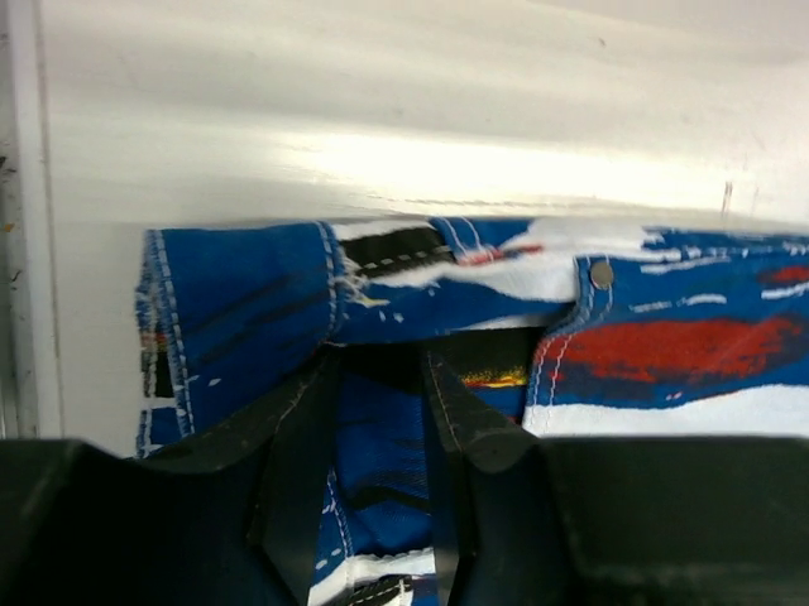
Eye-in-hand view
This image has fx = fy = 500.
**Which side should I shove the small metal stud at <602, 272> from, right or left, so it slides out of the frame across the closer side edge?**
left

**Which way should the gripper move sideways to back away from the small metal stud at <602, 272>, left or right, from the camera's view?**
left

